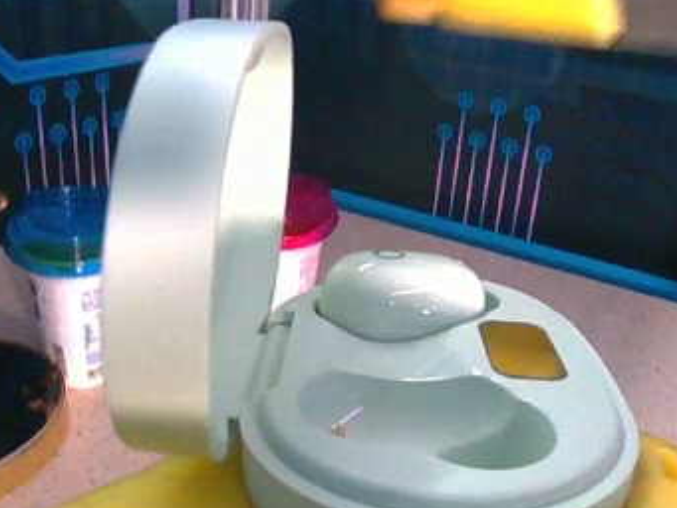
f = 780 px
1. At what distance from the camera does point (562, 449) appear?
About 6.8 centimetres
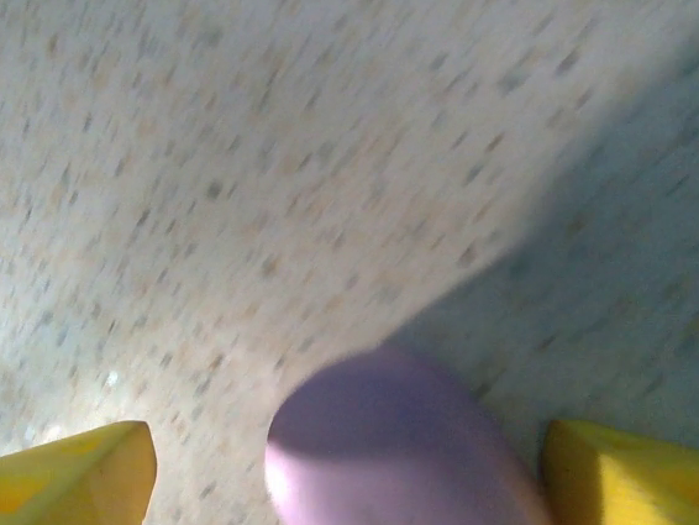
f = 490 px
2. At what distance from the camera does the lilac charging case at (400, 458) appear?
About 7.7 centimetres
